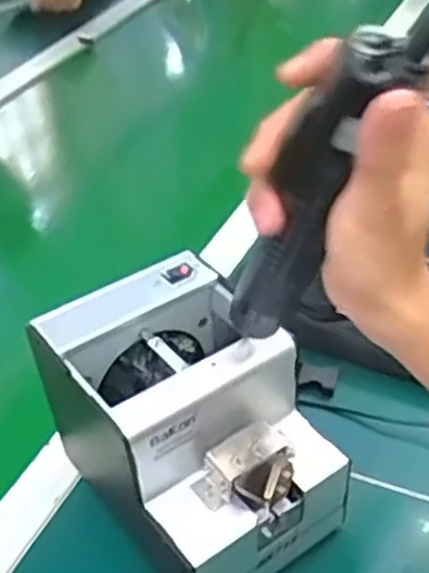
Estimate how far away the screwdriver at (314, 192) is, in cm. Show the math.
Edge pixels: (403, 37), (238, 335)
Physical size parallel to the image plane ≈ 16.3 cm
Size in the image = √((403 − 238)² + (335 − 37)²) = 341 px
Focal length ≈ 750 px
Depth = focal length × physical size / size in the image = 750 × 16.3 / 341 = 35.9 cm
